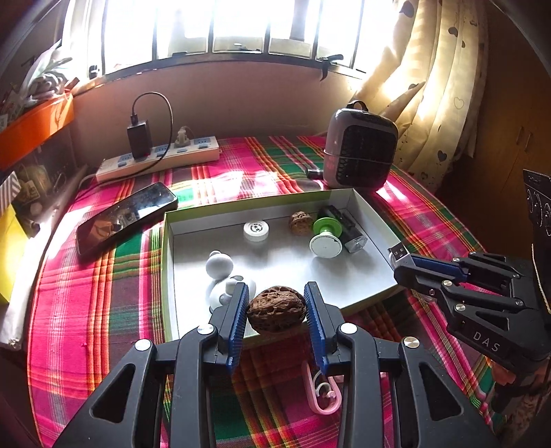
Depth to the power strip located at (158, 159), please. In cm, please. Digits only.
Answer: 32.5
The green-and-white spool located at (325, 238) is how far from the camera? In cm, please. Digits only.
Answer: 20.7
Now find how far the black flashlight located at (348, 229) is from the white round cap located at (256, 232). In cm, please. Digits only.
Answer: 10.5
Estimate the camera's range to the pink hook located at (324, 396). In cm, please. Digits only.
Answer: 12.5
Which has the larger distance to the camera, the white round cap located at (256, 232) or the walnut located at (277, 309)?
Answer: white round cap
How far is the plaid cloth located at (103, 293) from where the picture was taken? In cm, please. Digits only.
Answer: 16.4
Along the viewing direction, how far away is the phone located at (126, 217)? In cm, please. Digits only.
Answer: 23.1
